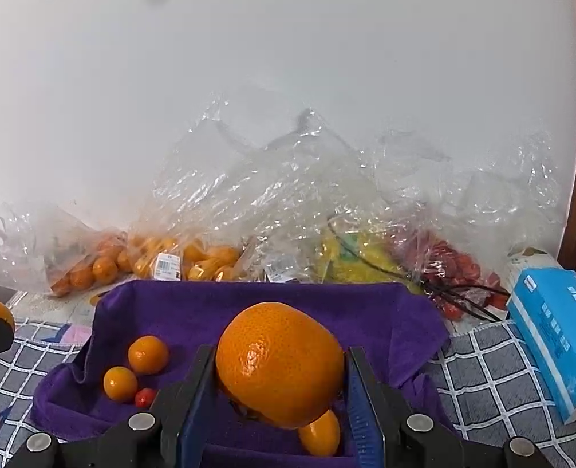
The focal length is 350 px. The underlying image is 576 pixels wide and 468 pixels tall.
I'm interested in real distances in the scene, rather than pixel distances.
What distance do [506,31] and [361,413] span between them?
530 millimetres

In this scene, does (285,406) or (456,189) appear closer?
(285,406)

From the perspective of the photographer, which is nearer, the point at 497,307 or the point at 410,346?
the point at 410,346

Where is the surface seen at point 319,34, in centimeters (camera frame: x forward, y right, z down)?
(40.9, 4.2, -26.3)

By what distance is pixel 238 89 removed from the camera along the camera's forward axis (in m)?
0.450

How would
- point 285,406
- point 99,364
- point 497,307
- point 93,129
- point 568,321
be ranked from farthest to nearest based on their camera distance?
point 93,129, point 497,307, point 99,364, point 568,321, point 285,406

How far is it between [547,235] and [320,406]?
0.580 meters

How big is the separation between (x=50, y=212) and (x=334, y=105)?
41.4 centimetres

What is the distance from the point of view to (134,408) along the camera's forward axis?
27.7 cm

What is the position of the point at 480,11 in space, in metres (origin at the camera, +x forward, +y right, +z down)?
(0.364, 0.265, -0.314)

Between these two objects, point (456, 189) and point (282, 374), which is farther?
point (456, 189)

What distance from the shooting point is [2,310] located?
149 millimetres

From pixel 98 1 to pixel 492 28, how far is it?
0.569 meters

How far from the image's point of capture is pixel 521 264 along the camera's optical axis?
42.6 centimetres

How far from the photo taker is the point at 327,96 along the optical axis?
445mm

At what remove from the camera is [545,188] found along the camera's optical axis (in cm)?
35.9

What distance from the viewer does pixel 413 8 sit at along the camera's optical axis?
0.379m

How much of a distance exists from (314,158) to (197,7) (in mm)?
268

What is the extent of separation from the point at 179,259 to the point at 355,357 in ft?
1.257

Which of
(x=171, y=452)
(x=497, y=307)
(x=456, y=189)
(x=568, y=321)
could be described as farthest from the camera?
(x=456, y=189)

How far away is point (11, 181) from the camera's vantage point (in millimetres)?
533

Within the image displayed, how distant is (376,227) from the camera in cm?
38.2

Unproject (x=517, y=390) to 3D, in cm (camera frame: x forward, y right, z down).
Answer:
(24.4, 20.8, 13.5)
